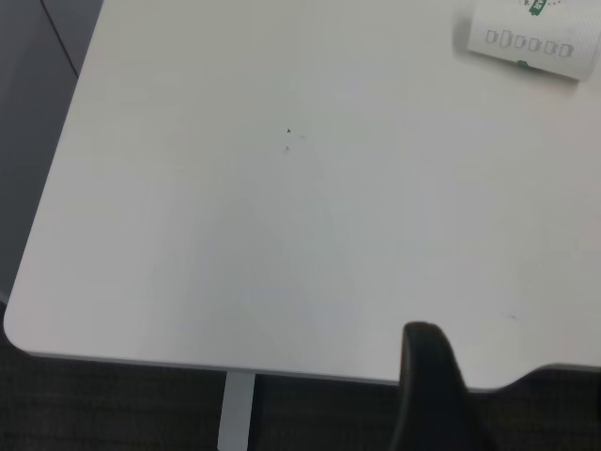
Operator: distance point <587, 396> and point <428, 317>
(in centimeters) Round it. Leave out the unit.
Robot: 100
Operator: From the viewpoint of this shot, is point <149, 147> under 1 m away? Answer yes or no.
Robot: Yes
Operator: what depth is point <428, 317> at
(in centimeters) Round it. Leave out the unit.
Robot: 49
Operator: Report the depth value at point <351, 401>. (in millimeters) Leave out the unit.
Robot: 1300
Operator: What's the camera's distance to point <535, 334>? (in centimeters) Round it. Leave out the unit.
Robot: 49
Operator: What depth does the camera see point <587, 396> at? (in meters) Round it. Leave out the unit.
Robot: 1.29
